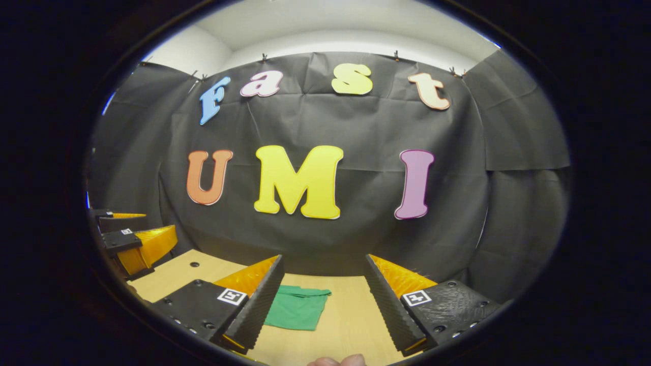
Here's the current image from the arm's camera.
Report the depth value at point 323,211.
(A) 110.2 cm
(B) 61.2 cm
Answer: (B)
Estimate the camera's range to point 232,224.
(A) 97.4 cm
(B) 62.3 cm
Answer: (B)
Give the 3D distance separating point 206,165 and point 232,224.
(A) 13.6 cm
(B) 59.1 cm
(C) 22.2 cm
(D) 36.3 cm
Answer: (D)
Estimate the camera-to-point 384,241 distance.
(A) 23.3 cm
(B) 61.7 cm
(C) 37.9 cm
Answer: (B)
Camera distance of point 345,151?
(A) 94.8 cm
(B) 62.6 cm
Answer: (B)
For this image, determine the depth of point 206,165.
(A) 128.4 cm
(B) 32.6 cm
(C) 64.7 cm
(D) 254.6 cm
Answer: (C)
